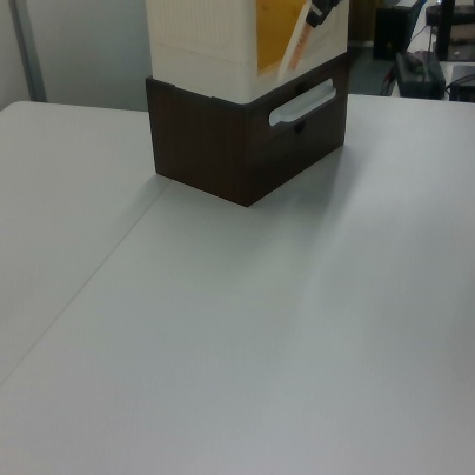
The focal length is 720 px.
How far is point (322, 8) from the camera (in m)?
1.146
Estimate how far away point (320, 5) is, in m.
1.149
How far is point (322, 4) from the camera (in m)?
1.135
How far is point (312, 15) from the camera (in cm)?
118.6
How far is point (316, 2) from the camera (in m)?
1.150
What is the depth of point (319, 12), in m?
1.175
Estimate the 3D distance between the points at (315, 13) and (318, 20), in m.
0.015
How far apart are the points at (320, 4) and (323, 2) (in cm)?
1.9
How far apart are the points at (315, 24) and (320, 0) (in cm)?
6.7
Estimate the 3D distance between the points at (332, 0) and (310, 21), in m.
0.054
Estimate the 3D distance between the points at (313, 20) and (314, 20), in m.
0.002
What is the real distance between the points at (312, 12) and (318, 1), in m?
0.034
